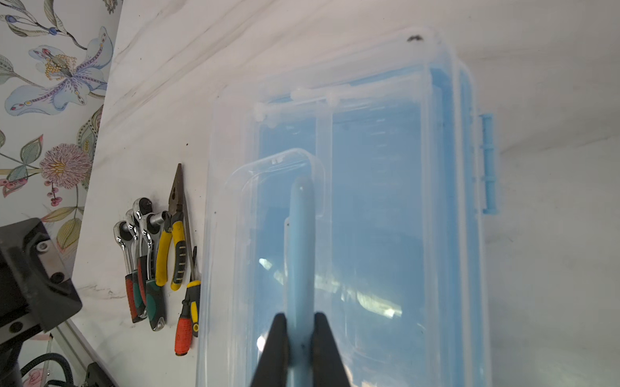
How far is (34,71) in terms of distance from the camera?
0.474 meters

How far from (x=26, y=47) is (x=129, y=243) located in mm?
413

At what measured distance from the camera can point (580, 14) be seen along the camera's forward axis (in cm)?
17.8

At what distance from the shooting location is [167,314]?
0.377 meters

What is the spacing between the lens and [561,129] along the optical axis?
181 millimetres

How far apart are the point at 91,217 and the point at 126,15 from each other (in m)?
0.395

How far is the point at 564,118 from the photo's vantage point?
0.180 meters

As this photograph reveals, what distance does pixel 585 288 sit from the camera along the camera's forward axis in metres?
0.173

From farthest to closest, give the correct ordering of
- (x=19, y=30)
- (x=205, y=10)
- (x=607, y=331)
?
(x=19, y=30)
(x=205, y=10)
(x=607, y=331)

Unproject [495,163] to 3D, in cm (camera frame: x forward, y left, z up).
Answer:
(19.6, -13.2, 2.1)

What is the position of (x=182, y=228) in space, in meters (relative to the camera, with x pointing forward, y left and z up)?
(0.359, 0.176, -0.044)

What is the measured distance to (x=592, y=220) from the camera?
17.2 centimetres

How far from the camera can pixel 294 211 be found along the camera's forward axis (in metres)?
0.090

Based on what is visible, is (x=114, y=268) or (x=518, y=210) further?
(x=114, y=268)

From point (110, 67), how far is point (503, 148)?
746 mm

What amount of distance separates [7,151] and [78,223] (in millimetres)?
187

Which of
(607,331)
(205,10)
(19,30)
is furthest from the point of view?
(19,30)

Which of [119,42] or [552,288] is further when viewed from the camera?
[119,42]

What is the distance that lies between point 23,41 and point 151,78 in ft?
0.873

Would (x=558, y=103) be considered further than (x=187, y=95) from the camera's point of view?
No

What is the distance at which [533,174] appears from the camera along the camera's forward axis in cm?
18.6

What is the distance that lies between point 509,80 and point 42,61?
74.3 cm

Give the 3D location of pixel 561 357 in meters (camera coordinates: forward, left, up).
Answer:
(0.177, -0.154, -0.094)
